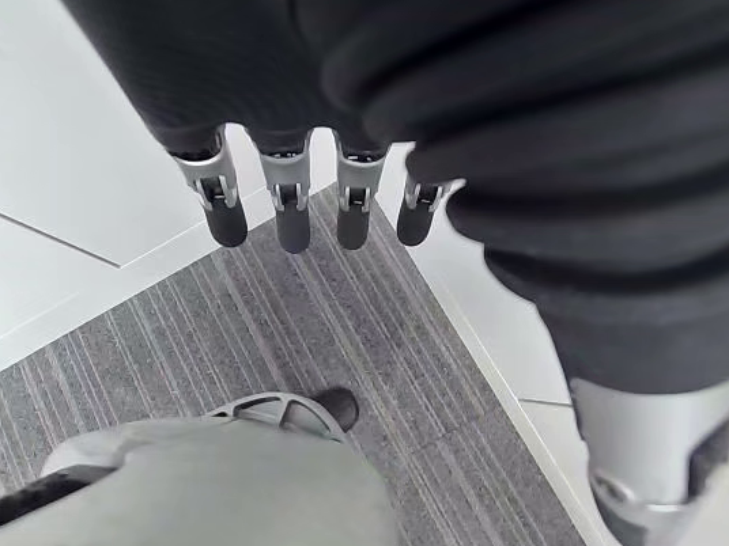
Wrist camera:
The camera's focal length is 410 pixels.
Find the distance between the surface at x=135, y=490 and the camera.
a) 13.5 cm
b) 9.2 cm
a)
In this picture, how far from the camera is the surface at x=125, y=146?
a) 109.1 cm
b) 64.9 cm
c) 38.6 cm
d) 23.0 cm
c)
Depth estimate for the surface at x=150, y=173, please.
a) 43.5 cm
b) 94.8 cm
a)
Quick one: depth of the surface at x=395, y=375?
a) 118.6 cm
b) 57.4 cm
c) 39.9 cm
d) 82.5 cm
b)
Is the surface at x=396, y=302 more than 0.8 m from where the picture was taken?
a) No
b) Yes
a)
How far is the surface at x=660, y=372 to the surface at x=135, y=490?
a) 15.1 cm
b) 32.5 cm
a)
